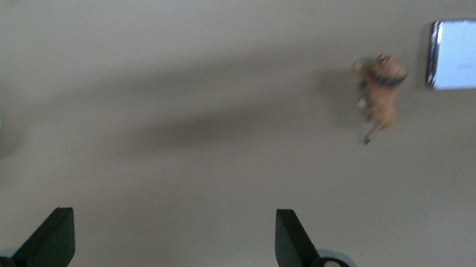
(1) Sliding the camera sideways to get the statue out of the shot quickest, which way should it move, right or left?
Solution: left
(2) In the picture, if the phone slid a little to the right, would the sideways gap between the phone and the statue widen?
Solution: yes
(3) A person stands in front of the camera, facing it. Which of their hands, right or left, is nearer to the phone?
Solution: left
